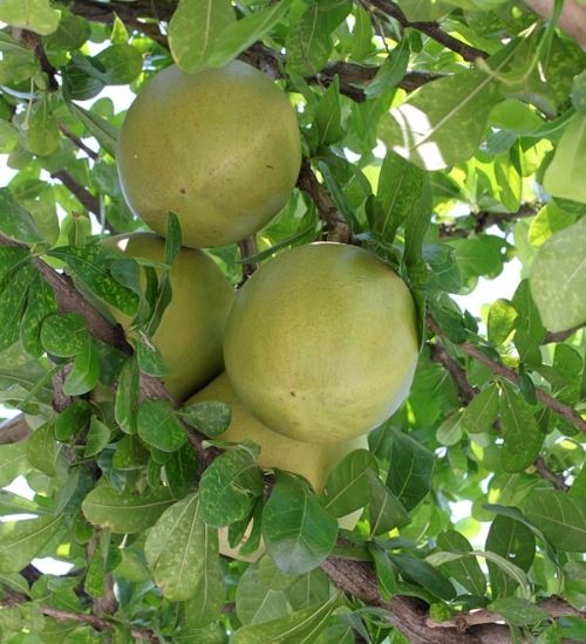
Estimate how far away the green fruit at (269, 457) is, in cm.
115.3
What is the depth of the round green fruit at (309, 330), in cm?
101.8
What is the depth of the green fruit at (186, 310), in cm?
120.7
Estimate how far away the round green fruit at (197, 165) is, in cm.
112.1
